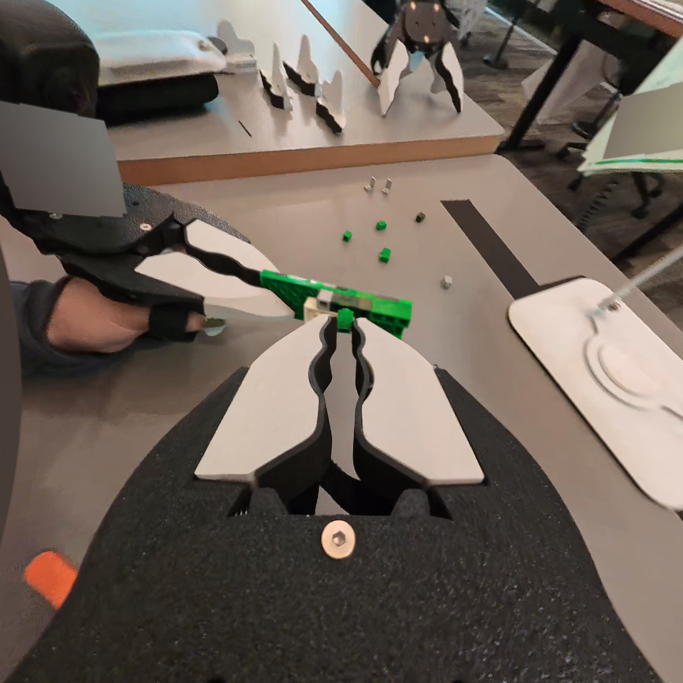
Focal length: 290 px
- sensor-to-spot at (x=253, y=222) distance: 34.5 centimeters.
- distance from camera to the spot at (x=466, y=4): 208.6 centimeters.
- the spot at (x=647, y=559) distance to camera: 22.5 centimeters.
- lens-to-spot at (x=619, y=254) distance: 146.1 centimeters.
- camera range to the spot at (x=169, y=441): 7.0 centimeters.
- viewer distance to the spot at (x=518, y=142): 186.3 centimeters.
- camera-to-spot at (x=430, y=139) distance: 43.8 centimeters.
